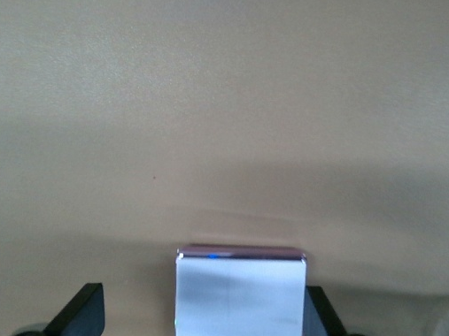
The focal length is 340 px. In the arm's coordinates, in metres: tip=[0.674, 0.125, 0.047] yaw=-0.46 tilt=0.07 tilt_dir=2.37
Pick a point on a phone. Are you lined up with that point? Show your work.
Phone: at (240, 294)
Spot straight below the gripper: (214, 269)
Gap right in the picture ~ 0.014 m
Gap up in the picture ~ -0.015 m
Picture right, in the arm's axes = (cos(yaw), sin(yaw)) = (cos(-0.46), sin(-0.46)) = (0.896, -0.444)
Picture up, in the arm's axes = (-sin(yaw), cos(yaw)) = (0.444, 0.896)
Move = gap right * picture right + gap up * picture up = 0.014 * (0.896, -0.444) + (-0.015) * (0.444, 0.896) = (0.006, -0.020) m
Goal = tip + move = (0.674, 0.125) + (0.006, -0.020) = (0.680, 0.105) m
Distance to move = sqrt(0.006**2 + (-0.020)**2) = 0.021 m
Lined up (within 0.02 m)? 0.021 >= 0.02, so no
